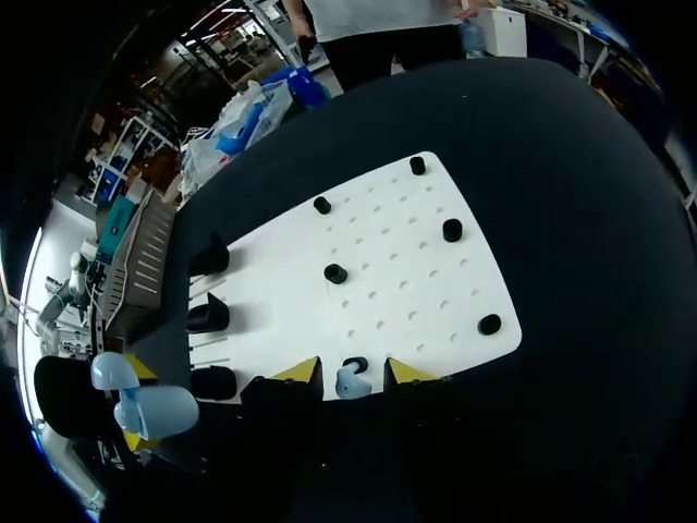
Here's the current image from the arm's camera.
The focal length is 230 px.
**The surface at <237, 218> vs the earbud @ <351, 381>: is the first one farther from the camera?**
Yep.

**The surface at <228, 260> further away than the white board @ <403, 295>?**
Yep.

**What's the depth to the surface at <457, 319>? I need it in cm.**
It's about 12.1 centimeters away.

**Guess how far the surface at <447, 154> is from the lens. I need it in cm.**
Its depth is about 16.3 centimeters.

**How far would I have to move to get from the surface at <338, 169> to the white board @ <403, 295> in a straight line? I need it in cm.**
About 13.7 centimeters, straight-line.

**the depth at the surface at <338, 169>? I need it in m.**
0.202 meters.

